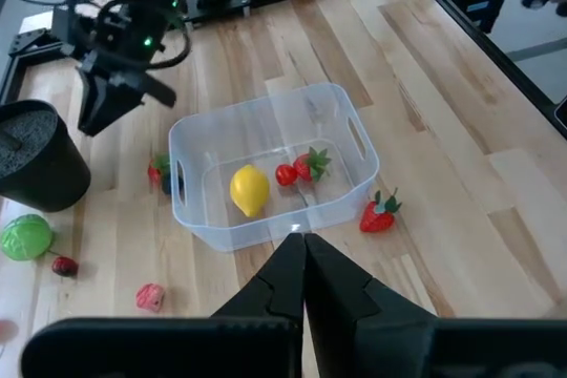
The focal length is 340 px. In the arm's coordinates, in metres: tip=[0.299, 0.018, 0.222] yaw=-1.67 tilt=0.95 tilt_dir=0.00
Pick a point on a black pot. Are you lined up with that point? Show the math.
Black pot: pixel (47, 185)
Going straight down, the gripper lands at: (328, 359)
Offset right in the image ≈ -0.301 m
Offset up in the image ≈ 0.176 m
Image right, in the arm's axes = (cos(yaw), sin(yaw)) = (cos(-1.67), sin(-1.67)) = (-0.099, -0.995)
Image up, in the arm's axes = (-sin(yaw), cos(yaw)) = (0.995, -0.099)
Move = offset right × image right + offset up × image up = -0.301 × (-0.099, -0.995) + 0.176 × (0.995, -0.099) = (0.205, 0.282) m
Goal = tip + move = (0.299, 0.018) + (0.205, 0.282) = (0.504, 0.300) m
Distance to move = √(0.205² + 0.282²) = 0.349 m
Lined up (within 0.02 m)? 0.349 ≥ 0.02, so no
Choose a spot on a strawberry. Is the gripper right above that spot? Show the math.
Strawberry: pixel (378, 213)
Going straight down, the gripper lands at: (328, 359)
Offset right in the image ≈ 0.062 m
Offset up in the image ≈ 0.131 m
Image right, in the arm's axes = (cos(yaw), sin(yaw)) = (cos(-1.67), sin(-1.67)) = (-0.099, -0.995)
Image up, in the arm's axes = (-sin(yaw), cos(yaw)) = (0.995, -0.099)
Move = offset right × image right + offset up × image up = 0.062 × (-0.099, -0.995) + 0.131 × (0.995, -0.099) = (0.124, -0.075) m
Goal = tip + move = (0.299, 0.018) + (0.124, -0.075) = (0.423, -0.057) m
Distance to move = √(0.124² + (-0.075)²) = 0.145 m
Lined up (within 0.02 m)? 0.145 ≥ 0.02, so no
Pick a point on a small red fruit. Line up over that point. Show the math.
Small red fruit: pixel (66, 267)
Going straight down, the gripper lands at: (328, 359)
Offset right in the image ≈ -0.271 m
Offset up in the image ≈ 0.092 m
Image right, in the arm's axes = (cos(yaw), sin(yaw)) = (cos(-1.67), sin(-1.67)) = (-0.099, -0.995)
Image up, in the arm's axes = (-sin(yaw), cos(yaw)) = (0.995, -0.099)
Move = offset right × image right + offset up × image up = -0.271 × (-0.099, -0.995) + 0.092 × (0.995, -0.099) = (0.118, 0.261) m
Goal = tip + move = (0.299, 0.018) + (0.118, 0.261) = (0.417, 0.279) m
Distance to move = √(0.118² + 0.261²) = 0.286 m
Lined up before the move (within 0.02 m)? 0.286 ≥ 0.02, so no
